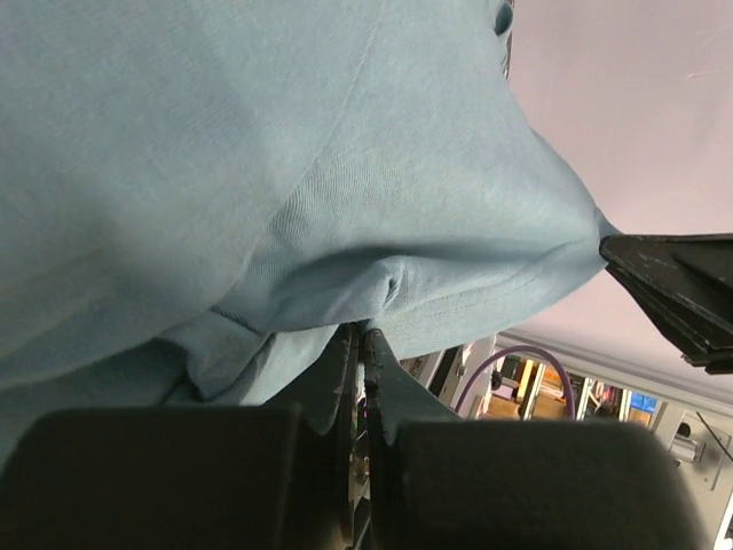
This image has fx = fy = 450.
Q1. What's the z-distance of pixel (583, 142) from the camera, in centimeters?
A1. 45.1cm

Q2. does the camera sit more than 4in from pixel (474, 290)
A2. Yes

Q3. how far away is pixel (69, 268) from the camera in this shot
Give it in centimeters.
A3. 7.3cm

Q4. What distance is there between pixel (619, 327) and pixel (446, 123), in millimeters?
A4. 594mm

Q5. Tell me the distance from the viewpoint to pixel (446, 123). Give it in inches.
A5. 5.8in

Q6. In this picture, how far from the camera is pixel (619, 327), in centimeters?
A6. 62.7cm

